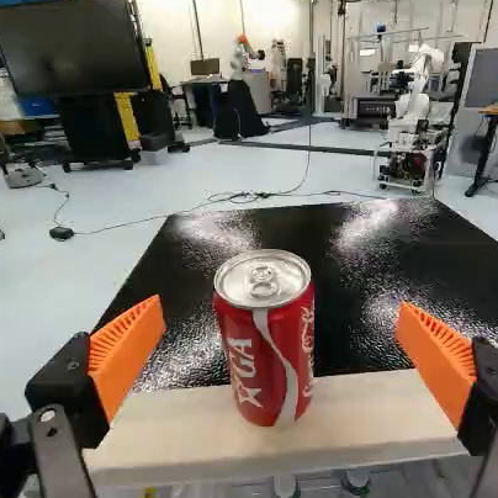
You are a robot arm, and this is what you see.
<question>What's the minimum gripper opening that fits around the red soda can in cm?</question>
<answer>approx. 5.2 cm</answer>
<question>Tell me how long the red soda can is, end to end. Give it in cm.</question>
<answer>approx. 11.4 cm</answer>
